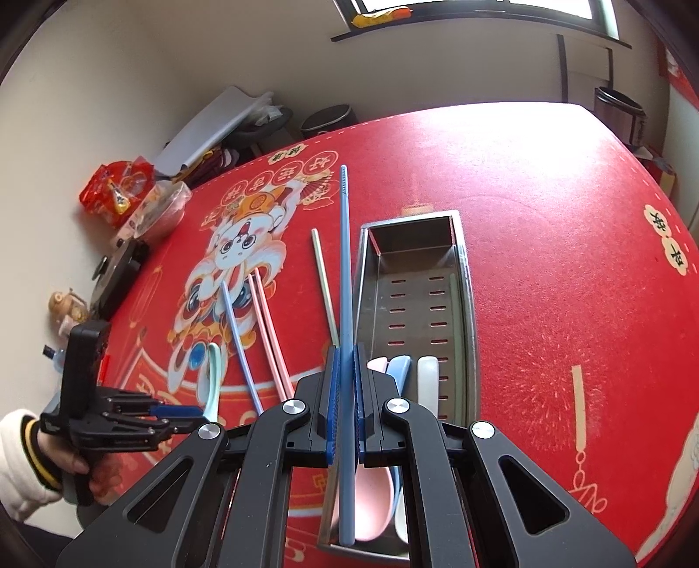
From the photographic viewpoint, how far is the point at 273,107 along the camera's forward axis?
2.995 ft

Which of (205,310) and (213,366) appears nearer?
(213,366)

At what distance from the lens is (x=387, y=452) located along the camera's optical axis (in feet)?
0.212

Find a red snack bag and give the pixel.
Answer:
[116,188]

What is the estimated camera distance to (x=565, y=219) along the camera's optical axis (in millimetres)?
216

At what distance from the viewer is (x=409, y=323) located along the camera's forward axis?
231 mm

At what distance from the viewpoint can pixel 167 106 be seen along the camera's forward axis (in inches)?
33.17

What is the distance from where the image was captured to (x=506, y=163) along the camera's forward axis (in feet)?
0.954

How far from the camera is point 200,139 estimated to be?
85.6 cm

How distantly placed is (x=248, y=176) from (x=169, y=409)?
1.705 feet

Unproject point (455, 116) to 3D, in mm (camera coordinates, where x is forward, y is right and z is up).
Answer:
(398, 209, 326)

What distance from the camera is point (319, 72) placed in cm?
90.7

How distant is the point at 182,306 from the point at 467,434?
0.438 m

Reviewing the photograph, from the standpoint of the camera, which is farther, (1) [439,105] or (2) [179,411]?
(1) [439,105]

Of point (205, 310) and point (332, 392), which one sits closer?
point (332, 392)

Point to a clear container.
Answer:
(157, 210)

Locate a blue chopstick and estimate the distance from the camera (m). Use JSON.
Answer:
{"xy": [345, 271], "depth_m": 0.153}

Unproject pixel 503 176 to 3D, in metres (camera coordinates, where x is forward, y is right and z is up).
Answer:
(0.281, 0.205, 0.147)

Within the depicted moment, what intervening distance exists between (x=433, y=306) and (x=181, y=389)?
12.60 inches

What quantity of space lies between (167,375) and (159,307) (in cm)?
16.3

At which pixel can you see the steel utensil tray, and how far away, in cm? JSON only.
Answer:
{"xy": [465, 306], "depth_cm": 17.9}
